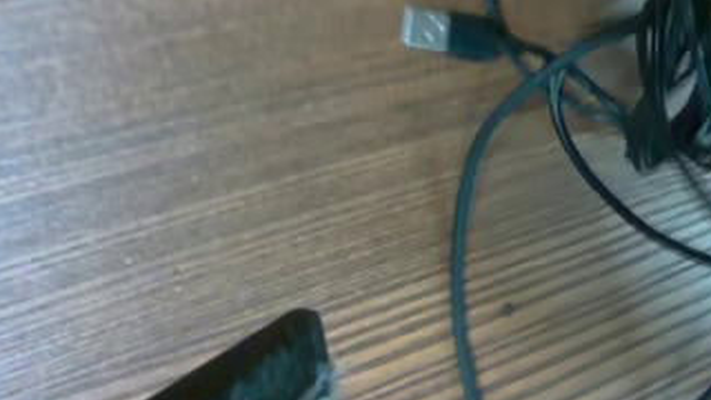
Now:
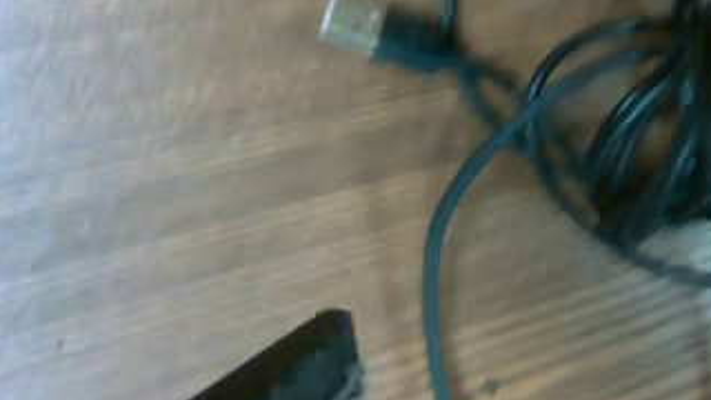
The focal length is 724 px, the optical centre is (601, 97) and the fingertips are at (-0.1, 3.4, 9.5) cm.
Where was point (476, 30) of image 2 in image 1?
[514, 22]
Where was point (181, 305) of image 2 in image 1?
[267, 241]
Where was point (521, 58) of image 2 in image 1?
[547, 39]
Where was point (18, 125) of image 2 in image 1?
[147, 97]
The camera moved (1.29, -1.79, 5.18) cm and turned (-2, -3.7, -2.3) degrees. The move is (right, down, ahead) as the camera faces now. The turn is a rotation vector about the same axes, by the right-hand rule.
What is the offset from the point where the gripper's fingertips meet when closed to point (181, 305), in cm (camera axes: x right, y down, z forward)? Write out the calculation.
Same point in image 1: (267, 241)
Lens distortion: small
Corrected for the turn = (267, 241) rotated by (2, 3.7, 2.3) degrees = (319, 199)
Shift in x = 319 - 181 = 138 px
Pixels from centre = 319 - 601 = -282 px
Depth = (focal length * move right - pixels from centre * move ahead) / shift = (724 * 1.29 - (-282) * 5.18) / 138 = (933.96 - (-1460.76)) / 138 = 2394.72 / 138 = 17.4 cm
Right of the camera ~ -10.3 cm
Down from the camera ~ 5.0 cm
From the fingertips = (right, down, depth) - fingertips = (-10.3, 5.0, 17.4) - (-0.1, 3.4, 9.5) = (-10.2, 1.6, 7.9) cm
Between the fingers? no
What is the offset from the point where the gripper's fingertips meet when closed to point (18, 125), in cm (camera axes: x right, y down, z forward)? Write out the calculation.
Same point in image 1: (147, 97)
Lens distortion: small
Corrected for the turn = (147, 97) rotated by (2, 3.7, 2.3) degrees = (210, 56)
Shift in x = 210 - 18 = 192 px
Pixels from centre = 210 - 601 = -391 px
Depth = (focal length * move right - pixels from centre * move ahead) / shift = (724 * 1.29 - (-391) * 5.18) / 192 = (933.96 - (-2025.38)) / 192 = 2959.34 / 192 = 15.4 cm
Right of the camera ~ -12.6 cm
Down from the camera ~ 0.6 cm
From the fingertips = (right, down, depth) - fingertips = (-12.6, 0.6, 15.4) - (-0.1, 3.4, 9.5) = (-12.5, -2.8, 5.9) cm
Between the fingers? no
